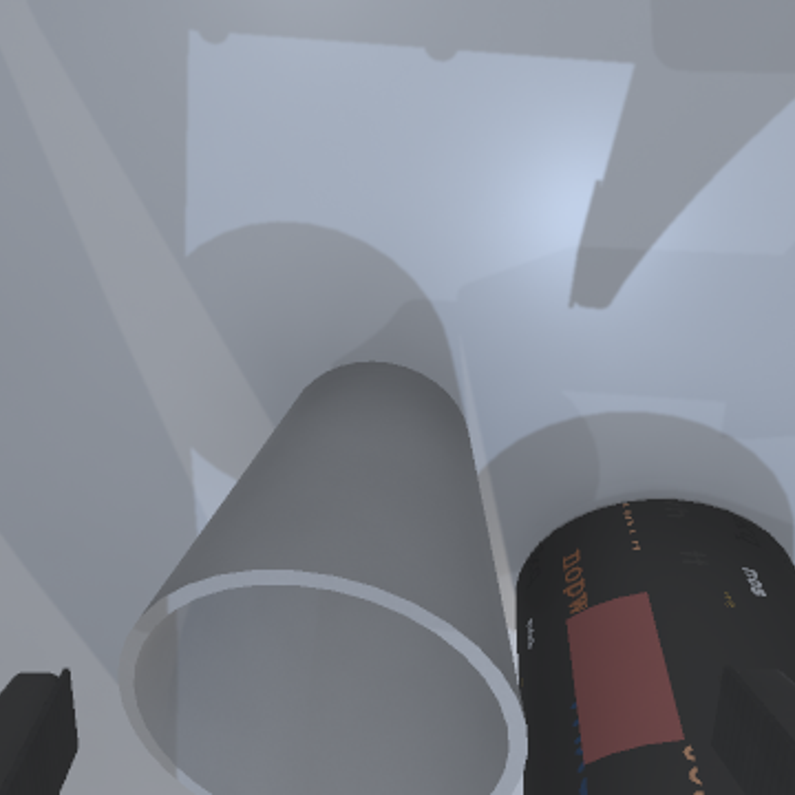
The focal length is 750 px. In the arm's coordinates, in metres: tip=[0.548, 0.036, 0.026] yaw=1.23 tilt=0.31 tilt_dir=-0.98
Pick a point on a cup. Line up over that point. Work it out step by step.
Cup: pixel (330, 656)
Spot straight below the gripper: (417, 517)
Error right in the picture ≈ -0.019 m
Error up in the picture ≈ -0.054 m
Picture right, in the arm's axes = (cos(yaw), sin(yaw)) = (cos(1.23), sin(1.23)) = (0.334, 0.942)
Picture up, in the arm's axes = (-sin(yaw), cos(yaw)) = (-0.942, 0.334)
Move = error right × picture right + error up × picture up = -0.019 × (0.334, 0.942) + (-0.054) × (-0.942, 0.334) = (0.045, -0.036) m
New position = tip + move = (0.548, 0.036) + (0.045, -0.036) = (0.593, 0.000) m
Distance to move = √(0.045² + (-0.036)²) = 0.058 m
Lined up before moving (within 0.02 m)? 0.058 ≥ 0.02, so no
